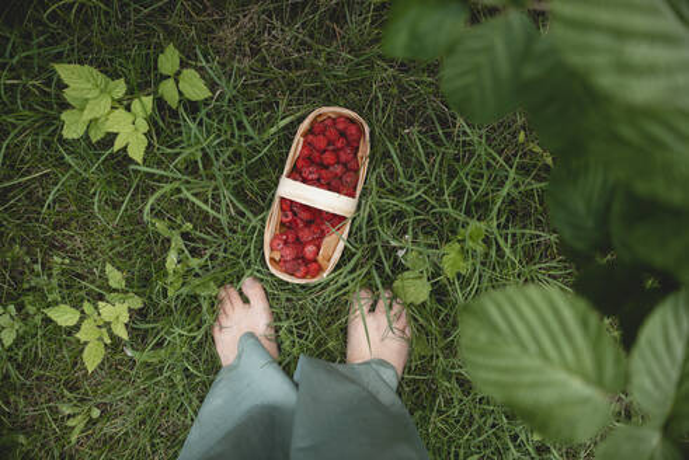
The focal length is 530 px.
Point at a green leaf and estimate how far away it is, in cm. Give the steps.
Position in the image: (543, 359)
Edges: (472, 302), (611, 413)
Size in the image = √((611 - 472)² + (413 - 302)²) = 178 px
True size ≈ 10.7 cm
Depth = focal length × true size / size in the image = 530 × 10.7 / 178 = 31.9 cm
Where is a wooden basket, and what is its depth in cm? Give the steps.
Position in the image: (317, 197)
Edges: (296, 282), (340, 107)
Size in the image = √((340 - 296)² + (282 - 107)²) = 180 px
True size ≈ 27.2 cm
Depth = focal length × true size / size in the image = 530 × 27.2 / 180 = 80.1 cm
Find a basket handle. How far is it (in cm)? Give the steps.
Position in the image: (316, 197)
Edges: (278, 185), (355, 209)
Size in the image = √((355 - 278)² + (209 - 185)²) = 81 px
True size ≈ 12.1 cm
Depth = focal length × true size / size in the image = 530 × 12.1 / 81 = 79.2 cm
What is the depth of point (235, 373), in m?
0.87
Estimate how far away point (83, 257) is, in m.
0.90
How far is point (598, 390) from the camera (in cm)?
31.4
